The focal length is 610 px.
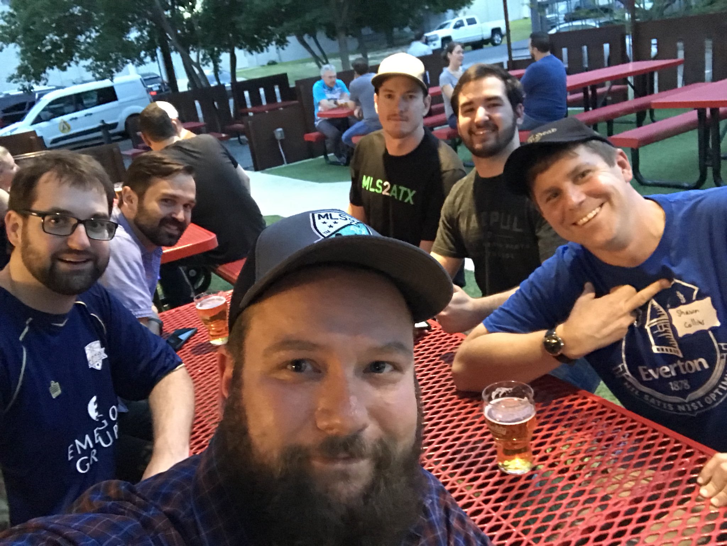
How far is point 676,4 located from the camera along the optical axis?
9.37 metres

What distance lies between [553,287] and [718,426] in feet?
1.70

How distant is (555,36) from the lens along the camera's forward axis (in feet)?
33.8

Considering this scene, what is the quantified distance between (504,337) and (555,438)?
333mm

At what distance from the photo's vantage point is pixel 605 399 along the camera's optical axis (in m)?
1.42

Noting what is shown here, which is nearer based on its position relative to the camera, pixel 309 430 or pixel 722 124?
pixel 309 430

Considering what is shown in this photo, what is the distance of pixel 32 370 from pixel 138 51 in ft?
40.2

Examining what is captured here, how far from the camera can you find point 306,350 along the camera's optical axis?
0.85 m

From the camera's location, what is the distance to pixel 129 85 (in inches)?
513

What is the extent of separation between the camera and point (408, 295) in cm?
99

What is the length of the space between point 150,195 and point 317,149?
301 inches

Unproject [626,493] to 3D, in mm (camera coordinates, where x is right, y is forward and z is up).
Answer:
(482, 1120, -405)

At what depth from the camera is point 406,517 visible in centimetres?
85

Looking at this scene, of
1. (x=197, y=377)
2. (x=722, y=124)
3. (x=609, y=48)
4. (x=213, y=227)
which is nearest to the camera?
(x=197, y=377)

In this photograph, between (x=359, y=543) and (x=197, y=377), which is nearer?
(x=359, y=543)

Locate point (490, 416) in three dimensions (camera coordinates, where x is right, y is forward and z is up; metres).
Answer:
(0.28, 1.34, -0.31)

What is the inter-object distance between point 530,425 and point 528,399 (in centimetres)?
8

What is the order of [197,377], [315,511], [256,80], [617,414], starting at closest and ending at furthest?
[315,511] < [617,414] < [197,377] < [256,80]

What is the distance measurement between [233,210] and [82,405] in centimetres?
247

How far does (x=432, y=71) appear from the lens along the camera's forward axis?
11312mm

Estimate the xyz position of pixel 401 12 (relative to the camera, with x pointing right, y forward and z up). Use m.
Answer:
(0.75, 12.04, 5.14)

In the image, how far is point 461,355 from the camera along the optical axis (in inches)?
62.1

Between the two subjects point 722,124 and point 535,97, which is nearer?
point 535,97
